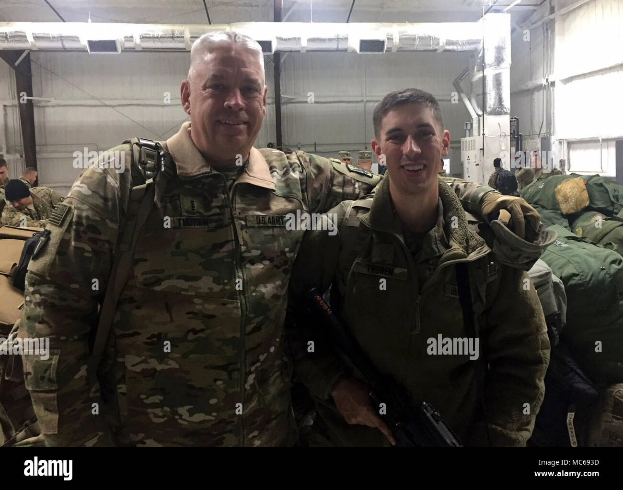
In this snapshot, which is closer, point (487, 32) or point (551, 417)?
point (551, 417)

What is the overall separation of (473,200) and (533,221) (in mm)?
229

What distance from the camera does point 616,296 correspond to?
6.61ft

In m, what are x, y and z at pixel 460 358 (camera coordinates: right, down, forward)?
(0.51, 0.39, 1.44)

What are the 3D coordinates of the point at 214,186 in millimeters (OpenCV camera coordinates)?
(-314, -190, 1366)

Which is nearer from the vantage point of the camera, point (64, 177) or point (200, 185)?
point (200, 185)

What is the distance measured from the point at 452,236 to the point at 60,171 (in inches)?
410

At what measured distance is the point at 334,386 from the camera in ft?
4.91

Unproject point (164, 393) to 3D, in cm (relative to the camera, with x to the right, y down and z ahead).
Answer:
(-48, 48, 137)

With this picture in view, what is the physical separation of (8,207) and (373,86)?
25.5 ft

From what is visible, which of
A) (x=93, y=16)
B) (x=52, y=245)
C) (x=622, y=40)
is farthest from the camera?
(x=93, y=16)

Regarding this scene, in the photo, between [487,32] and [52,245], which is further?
[487,32]

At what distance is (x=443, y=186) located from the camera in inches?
58.4

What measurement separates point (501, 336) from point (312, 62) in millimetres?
9563

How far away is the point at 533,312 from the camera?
1419 millimetres

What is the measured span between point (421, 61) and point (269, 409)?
9919mm

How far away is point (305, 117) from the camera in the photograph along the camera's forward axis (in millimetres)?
10047

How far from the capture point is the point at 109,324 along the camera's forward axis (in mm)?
1303

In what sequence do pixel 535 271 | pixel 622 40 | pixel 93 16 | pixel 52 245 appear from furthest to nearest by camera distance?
pixel 93 16
pixel 622 40
pixel 535 271
pixel 52 245

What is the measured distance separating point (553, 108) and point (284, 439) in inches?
384

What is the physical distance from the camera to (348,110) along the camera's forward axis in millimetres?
10023

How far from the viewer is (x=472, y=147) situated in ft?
25.1

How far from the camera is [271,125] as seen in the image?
9.98m
